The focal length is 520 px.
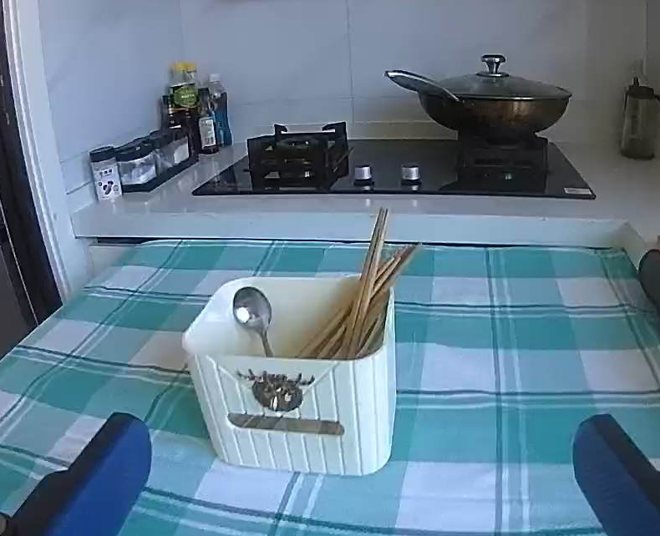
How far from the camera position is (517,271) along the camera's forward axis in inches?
27.79

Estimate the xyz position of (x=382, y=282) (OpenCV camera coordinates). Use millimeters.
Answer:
(46, 13, 449)

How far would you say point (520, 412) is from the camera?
45.5cm

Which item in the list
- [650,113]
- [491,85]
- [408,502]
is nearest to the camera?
[408,502]

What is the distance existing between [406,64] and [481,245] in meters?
0.665

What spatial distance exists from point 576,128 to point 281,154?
0.760 m

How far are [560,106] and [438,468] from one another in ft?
2.496

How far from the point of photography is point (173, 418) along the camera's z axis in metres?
0.494

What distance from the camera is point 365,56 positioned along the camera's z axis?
124.9 cm

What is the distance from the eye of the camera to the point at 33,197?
2.892ft

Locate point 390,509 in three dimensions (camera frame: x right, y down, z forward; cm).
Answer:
(4.6, 19.3, 37.6)

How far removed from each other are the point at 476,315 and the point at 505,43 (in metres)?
0.857

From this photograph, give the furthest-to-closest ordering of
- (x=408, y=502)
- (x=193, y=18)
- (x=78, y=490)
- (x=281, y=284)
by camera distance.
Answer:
(x=193, y=18), (x=281, y=284), (x=408, y=502), (x=78, y=490)

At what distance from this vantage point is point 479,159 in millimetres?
957

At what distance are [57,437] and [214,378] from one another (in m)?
0.234

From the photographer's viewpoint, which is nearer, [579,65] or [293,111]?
[579,65]

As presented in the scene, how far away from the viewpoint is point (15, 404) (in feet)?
1.683

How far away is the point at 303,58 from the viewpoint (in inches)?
50.68

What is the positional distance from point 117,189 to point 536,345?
848 mm

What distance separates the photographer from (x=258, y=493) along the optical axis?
40.1 cm

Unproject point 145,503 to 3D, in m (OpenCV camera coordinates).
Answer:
(-0.162, 0.203, 0.392)

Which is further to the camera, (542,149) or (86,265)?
(86,265)

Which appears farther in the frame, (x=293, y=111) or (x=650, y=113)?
(x=293, y=111)
